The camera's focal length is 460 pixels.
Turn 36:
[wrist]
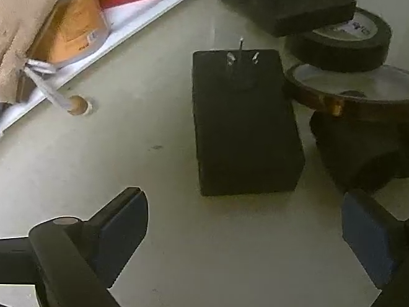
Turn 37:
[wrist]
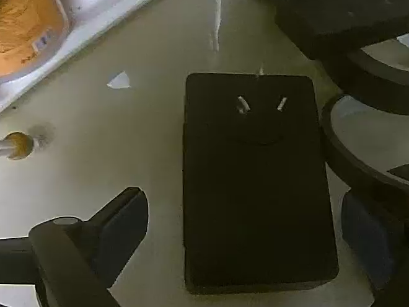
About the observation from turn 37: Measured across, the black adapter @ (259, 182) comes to 53 mm.
